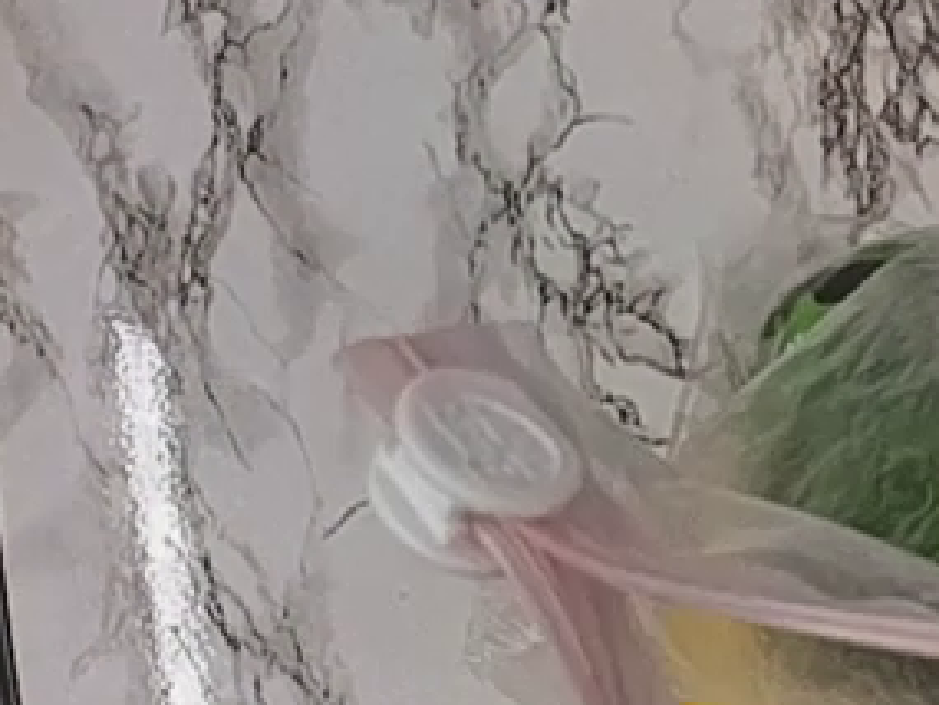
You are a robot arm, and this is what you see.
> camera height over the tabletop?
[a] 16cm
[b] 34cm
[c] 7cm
b
